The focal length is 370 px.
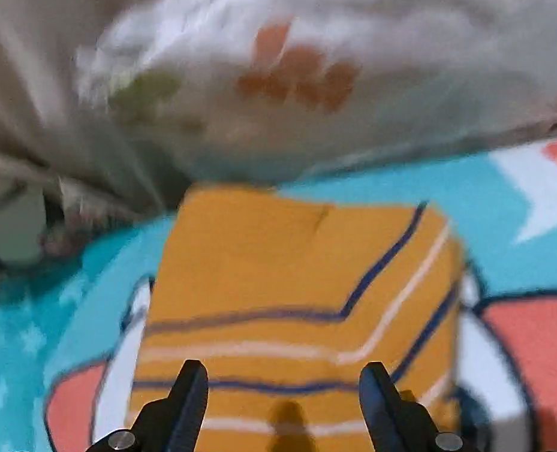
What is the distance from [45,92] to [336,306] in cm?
35.2

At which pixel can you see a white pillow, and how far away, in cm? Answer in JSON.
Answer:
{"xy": [377, 39], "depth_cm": 19.8}

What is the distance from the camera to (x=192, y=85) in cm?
24.6

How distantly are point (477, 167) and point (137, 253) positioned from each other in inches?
13.80

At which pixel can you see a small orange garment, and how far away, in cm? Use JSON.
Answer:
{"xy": [286, 339], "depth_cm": 18.2}

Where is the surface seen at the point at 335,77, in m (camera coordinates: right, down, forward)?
(0.036, -0.097, 0.223)

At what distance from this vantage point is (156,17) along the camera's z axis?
23.1 cm

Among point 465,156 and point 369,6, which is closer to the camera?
point 369,6

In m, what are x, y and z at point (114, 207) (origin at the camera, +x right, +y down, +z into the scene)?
(-0.216, -0.029, 0.457)

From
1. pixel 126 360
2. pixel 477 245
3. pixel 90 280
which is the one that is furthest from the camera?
pixel 90 280

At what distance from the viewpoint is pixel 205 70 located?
23.4 cm

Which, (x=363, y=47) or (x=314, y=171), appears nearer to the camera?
(x=363, y=47)

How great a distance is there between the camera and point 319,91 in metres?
0.23

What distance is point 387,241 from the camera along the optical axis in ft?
0.67

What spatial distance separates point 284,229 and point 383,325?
11.0 cm

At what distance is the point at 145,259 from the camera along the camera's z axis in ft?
1.23

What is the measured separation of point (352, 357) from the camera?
0.531 feet

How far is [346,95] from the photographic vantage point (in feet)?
0.77

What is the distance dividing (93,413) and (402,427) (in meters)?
0.32
